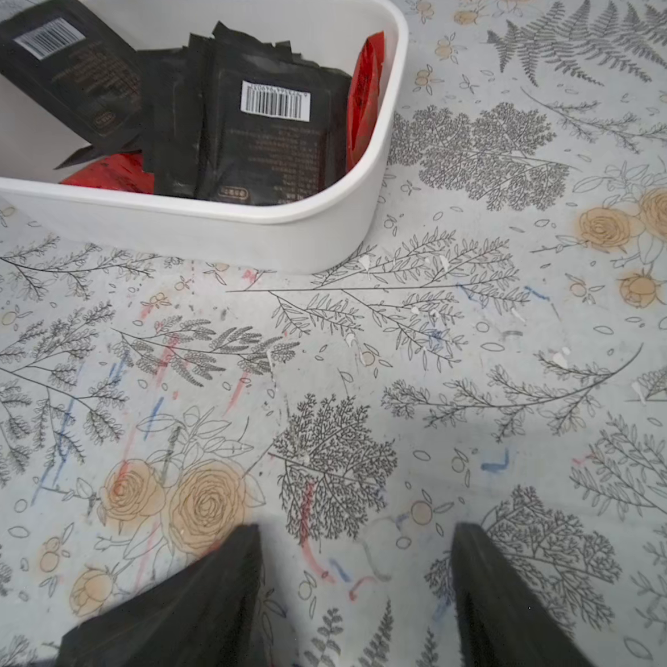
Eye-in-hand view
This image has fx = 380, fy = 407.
From fingertips to the black tea bag at column 56, row 50, what's the distance?
=> 31.3 cm from the fingertips.
From fingertips to the red tea bag at column 363, row 107, what's the distance?
=> 19.3 cm from the fingertips.
From fingertips to the storage box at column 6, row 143, what's the distance?
=> 30.0 cm from the fingertips.
